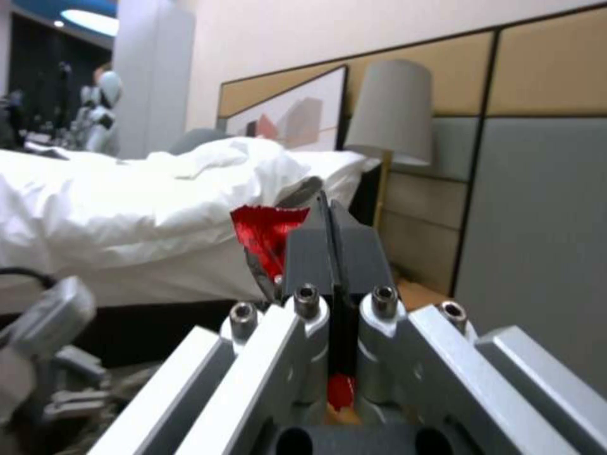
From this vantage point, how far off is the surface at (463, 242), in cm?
About 104.4 centimeters.
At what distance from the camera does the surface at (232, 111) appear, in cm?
I'd estimate 248.0 centimeters.
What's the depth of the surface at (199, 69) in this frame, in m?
Depth: 3.219 meters.
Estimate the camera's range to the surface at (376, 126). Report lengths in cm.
About 96.8 centimeters from the camera.
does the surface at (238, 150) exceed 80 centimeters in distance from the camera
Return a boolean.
True
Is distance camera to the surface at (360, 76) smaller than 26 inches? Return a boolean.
False
